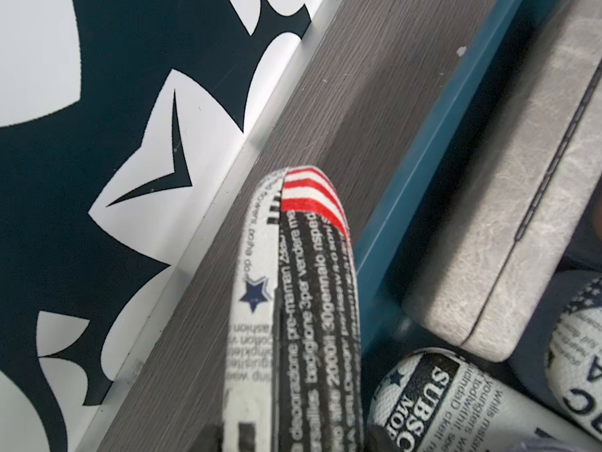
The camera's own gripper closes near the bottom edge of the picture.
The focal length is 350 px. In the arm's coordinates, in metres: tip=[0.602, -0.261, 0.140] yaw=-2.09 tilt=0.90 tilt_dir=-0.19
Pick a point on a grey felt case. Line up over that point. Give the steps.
Grey felt case: at (547, 166)
Spot straight below the gripper: (287, 448)
Gap right in the image ~ 0.085 m
Gap up in the image ~ 0.082 m
Image right, in the arm's axes = (cos(yaw), sin(yaw)) = (cos(-2.09), sin(-2.09)) = (-0.496, -0.868)
Image up, in the arm's axes = (-sin(yaw), cos(yaw)) = (0.868, -0.496)
Move = gap right * image right + gap up * image up = 0.085 * (-0.496, -0.868) + 0.082 * (0.868, -0.496) = (0.029, -0.114) m
Target = tip + move = (0.602, -0.261) + (0.029, -0.114) = (0.631, -0.375) m
Distance to move = sqrt(0.029**2 + (-0.114)**2) = 0.118 m
Already lined up (within 0.02 m)? 0.118 >= 0.02, so no
